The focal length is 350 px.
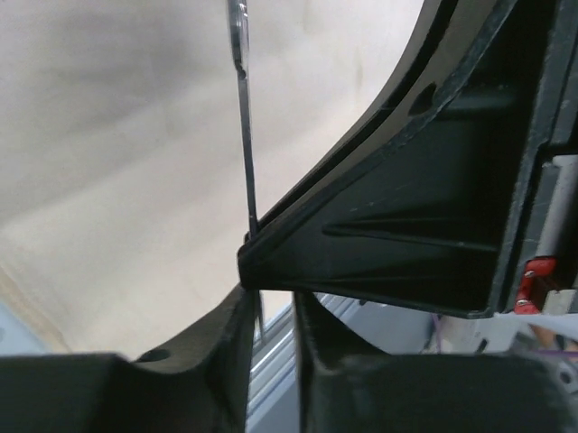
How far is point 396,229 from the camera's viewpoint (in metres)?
0.11

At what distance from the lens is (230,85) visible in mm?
231

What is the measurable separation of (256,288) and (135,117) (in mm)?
129

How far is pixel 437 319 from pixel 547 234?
32.10 inches

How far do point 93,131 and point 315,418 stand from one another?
7.13 inches

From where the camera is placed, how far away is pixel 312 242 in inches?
4.51

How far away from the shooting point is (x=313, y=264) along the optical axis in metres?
0.12

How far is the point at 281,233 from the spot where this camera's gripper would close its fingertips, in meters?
0.04

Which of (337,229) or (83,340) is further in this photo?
(83,340)

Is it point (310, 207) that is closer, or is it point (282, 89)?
point (310, 207)

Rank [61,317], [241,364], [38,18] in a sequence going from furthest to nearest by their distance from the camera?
[61,317] > [38,18] > [241,364]

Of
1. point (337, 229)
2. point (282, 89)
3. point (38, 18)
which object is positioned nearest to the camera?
point (337, 229)

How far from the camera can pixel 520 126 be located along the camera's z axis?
0.08 m

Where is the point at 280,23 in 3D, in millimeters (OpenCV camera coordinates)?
(-10, -137, 244)

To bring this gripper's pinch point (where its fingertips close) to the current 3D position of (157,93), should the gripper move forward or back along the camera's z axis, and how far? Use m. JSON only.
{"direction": "forward", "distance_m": 0.049}

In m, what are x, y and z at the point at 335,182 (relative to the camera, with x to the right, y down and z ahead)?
(0.012, -0.011, 0.103)

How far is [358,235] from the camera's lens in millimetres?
109

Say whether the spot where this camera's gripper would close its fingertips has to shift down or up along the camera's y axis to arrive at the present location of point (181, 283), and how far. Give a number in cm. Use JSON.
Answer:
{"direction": "down", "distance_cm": 2.3}

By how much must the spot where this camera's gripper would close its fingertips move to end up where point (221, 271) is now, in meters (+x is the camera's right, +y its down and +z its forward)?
(-0.051, 0.017, 0.137)

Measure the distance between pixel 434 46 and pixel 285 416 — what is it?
0.49 m

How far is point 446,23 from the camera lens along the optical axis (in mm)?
95

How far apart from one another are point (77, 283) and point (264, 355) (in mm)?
232

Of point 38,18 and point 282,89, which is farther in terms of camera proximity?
point 282,89

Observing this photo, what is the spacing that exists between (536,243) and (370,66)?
29.4 centimetres

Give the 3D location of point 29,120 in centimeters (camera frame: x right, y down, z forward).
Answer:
(-12.1, -4.5, 15.8)

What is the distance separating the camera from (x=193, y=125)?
22.1 cm

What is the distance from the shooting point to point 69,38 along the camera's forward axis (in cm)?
15.9
